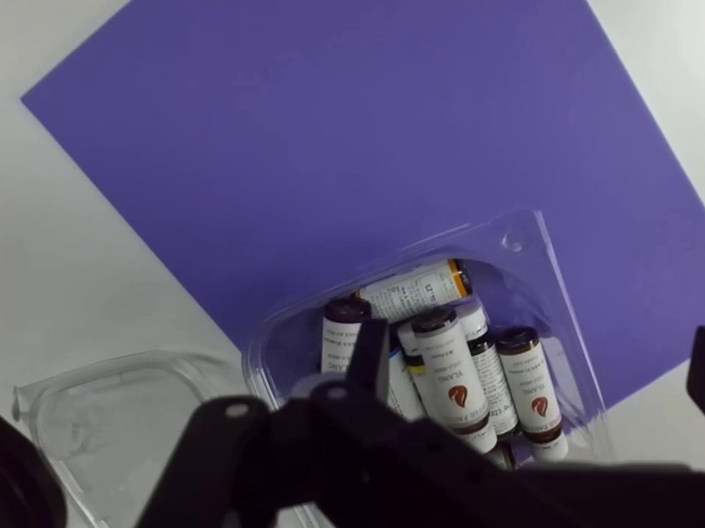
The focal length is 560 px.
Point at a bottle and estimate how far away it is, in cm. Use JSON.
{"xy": [517, 343], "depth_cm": 30.6}
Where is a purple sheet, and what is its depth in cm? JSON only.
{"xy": [296, 131], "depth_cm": 29.2}
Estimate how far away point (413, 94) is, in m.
0.29
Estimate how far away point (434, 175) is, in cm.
29.9
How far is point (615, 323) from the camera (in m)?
0.32
